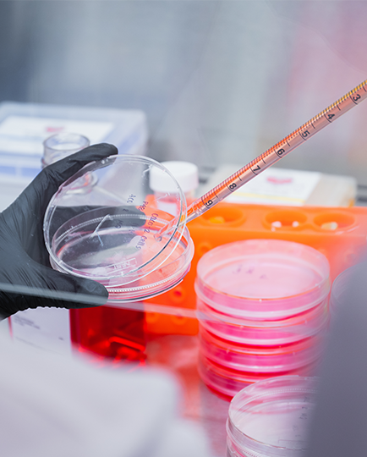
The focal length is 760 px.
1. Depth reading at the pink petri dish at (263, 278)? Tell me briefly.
Approximately 0.536 meters.
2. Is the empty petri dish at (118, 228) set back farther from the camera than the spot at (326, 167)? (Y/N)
N
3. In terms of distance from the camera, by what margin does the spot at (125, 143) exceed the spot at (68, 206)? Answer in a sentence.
Depth difference is 0.198 meters.
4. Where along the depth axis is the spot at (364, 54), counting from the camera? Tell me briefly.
0.659 meters, roughly.
